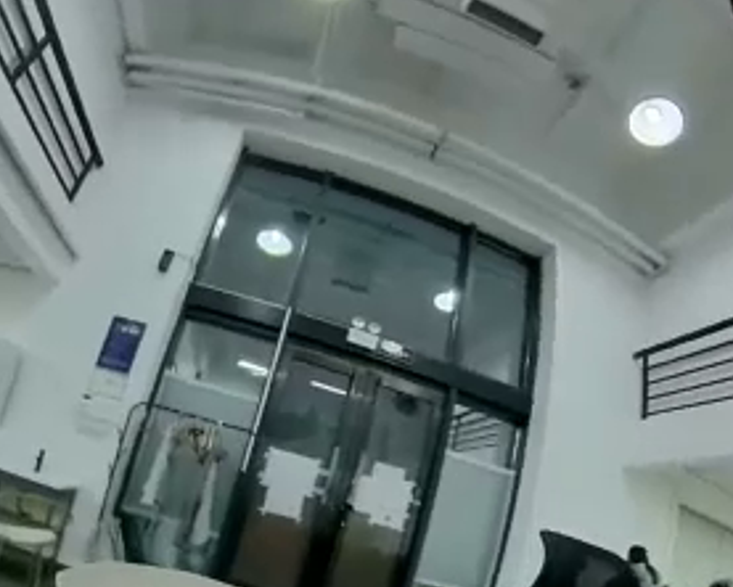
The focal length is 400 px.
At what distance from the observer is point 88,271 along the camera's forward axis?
2.848 metres

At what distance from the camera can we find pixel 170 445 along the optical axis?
229.8cm

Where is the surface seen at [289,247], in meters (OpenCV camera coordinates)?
(-0.706, -0.454, 3.891)

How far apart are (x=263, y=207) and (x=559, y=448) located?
3.570 metres

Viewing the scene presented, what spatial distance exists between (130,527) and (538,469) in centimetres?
346.3

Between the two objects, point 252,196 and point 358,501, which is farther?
point 252,196

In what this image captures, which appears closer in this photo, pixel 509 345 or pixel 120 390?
pixel 120 390

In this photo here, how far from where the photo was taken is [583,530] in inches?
125.44

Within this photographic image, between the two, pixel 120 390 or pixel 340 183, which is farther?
pixel 340 183

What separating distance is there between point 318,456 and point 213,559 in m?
1.190

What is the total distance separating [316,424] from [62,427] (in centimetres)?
200.5

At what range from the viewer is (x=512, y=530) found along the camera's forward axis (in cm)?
318.6

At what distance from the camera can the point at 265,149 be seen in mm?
4186

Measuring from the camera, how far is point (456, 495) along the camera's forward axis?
3.274m

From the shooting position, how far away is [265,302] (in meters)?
3.418

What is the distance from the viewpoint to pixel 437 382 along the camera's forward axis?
3595mm

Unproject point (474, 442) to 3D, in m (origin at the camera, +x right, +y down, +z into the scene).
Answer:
(1.057, 1.318, 3.601)

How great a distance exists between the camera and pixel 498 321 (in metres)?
4.296

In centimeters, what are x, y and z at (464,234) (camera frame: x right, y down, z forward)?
(104.9, -65.6, 462.1)

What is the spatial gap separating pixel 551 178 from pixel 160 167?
3905mm

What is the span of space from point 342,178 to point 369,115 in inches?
27.50
